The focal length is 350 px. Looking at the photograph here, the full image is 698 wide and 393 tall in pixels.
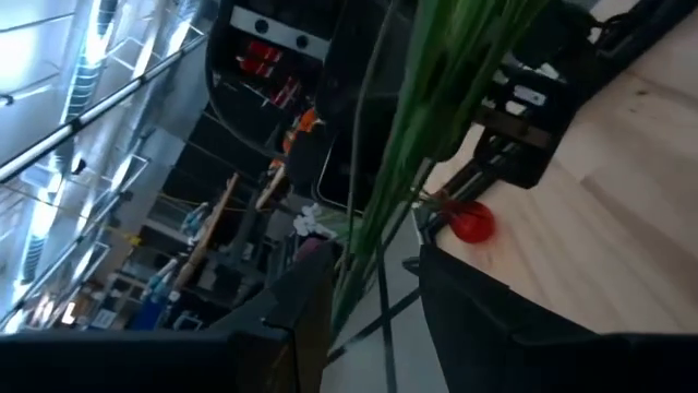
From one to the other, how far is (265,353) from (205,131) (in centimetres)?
511.4

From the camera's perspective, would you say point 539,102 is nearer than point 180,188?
Yes

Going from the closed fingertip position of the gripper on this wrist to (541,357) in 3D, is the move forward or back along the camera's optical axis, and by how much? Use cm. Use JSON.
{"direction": "back", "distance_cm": 5.9}

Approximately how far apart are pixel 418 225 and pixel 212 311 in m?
3.848

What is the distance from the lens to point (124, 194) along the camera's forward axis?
4.940m

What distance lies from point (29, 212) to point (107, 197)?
1.006 meters

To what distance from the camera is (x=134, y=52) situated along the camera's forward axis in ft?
14.235

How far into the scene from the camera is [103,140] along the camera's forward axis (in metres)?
4.487

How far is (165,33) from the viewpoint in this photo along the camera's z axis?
4.612 meters

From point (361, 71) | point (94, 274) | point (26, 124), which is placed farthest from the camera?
point (94, 274)

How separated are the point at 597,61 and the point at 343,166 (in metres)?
0.521

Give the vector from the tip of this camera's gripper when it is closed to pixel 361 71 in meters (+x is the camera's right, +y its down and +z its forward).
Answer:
(-0.005, -0.078, 0.052)

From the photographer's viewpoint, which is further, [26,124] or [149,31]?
[149,31]

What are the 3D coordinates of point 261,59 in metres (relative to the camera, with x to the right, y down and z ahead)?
(-0.046, -0.071, 0.178)

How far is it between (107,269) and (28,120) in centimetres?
251.7

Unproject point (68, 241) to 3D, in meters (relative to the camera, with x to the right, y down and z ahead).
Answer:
(-3.712, 0.544, 4.577)

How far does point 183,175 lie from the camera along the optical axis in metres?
4.813

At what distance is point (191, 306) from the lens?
3.894m

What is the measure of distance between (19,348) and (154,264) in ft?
19.036

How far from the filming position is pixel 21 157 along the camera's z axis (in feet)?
9.358

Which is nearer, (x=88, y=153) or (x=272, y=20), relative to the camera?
(x=272, y=20)

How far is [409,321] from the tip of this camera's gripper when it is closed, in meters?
2.017

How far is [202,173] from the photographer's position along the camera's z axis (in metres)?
4.844

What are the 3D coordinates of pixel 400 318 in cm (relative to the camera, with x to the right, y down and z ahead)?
(28.7, 68.6, 205.3)

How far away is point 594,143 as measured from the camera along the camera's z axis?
1.604ft

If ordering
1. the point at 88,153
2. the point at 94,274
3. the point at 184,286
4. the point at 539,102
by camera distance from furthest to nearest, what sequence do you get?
the point at 94,274, the point at 88,153, the point at 184,286, the point at 539,102

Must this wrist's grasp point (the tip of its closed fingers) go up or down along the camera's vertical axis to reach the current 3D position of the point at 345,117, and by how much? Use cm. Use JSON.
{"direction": "up", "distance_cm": 6.0}
